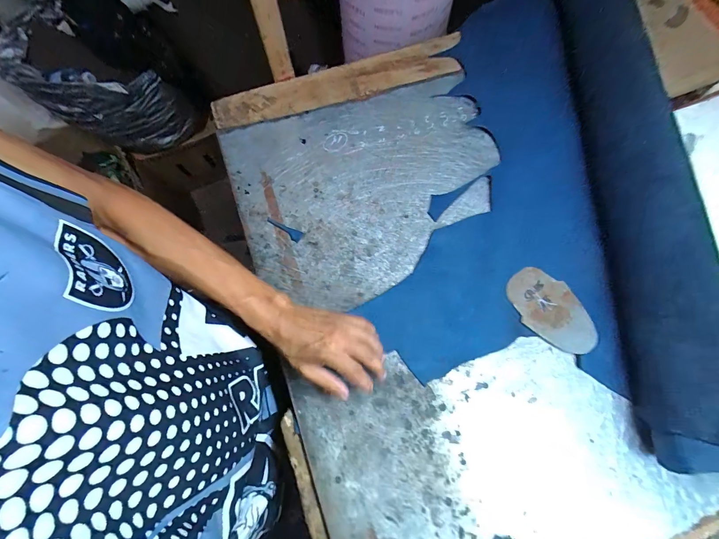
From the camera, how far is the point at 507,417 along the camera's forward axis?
1.460ft

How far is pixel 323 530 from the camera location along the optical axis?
0.40 meters

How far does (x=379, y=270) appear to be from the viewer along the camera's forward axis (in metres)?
0.50

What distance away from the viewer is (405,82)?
2.046ft

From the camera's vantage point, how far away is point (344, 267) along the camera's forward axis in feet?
1.66

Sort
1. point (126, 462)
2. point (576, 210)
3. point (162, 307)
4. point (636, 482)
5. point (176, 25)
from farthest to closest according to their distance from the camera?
point (176, 25), point (576, 210), point (636, 482), point (162, 307), point (126, 462)

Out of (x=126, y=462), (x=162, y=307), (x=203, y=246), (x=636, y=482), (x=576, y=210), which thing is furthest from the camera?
(x=576, y=210)

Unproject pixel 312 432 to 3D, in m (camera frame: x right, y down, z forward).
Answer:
(-0.060, 0.210, 0.428)

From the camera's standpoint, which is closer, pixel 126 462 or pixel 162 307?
pixel 126 462

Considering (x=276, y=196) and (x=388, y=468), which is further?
(x=276, y=196)

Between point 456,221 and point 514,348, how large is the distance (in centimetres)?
20.7

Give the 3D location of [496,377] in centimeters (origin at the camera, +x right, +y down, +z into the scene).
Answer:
(18.9, 15.0, 45.9)

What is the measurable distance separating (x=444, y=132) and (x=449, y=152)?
1.71 inches

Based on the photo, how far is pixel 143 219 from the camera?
0.35 m

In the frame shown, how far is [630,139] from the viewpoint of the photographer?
1.631ft

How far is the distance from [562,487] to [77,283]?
0.56 meters

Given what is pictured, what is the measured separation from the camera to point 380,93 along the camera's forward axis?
59.2 cm

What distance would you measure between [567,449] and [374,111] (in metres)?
0.59

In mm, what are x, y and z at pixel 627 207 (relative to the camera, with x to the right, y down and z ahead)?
(402, -93, 500)

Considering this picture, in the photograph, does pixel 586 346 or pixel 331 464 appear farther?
pixel 586 346

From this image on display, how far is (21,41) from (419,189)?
1.36 meters

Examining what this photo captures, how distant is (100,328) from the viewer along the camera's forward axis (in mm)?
232

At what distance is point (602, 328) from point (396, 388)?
13.11 inches
